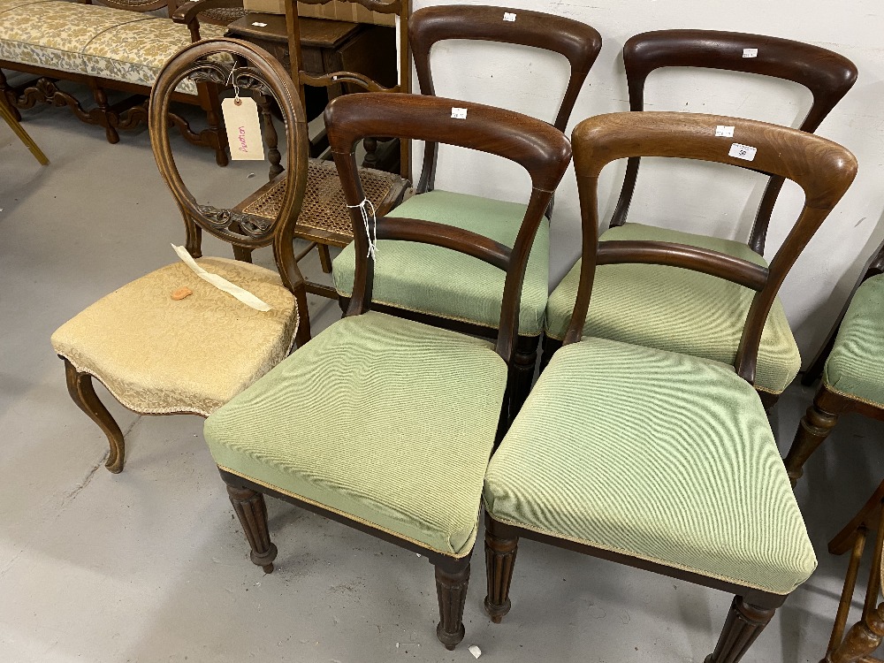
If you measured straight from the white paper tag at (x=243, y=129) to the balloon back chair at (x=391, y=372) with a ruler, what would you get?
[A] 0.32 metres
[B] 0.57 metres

B

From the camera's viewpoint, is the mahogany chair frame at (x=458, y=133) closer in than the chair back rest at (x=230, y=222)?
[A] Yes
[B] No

A

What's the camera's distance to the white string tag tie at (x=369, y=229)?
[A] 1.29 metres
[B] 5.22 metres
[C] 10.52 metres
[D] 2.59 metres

A

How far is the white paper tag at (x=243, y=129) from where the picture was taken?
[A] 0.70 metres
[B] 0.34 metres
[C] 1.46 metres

C

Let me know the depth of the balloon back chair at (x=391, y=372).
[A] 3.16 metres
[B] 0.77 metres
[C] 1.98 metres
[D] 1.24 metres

D

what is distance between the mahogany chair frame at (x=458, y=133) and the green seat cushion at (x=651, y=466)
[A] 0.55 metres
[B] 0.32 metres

A

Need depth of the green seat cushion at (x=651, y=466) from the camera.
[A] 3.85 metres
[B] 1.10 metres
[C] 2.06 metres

B

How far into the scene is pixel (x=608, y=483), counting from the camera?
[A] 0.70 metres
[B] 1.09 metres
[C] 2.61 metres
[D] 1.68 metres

B

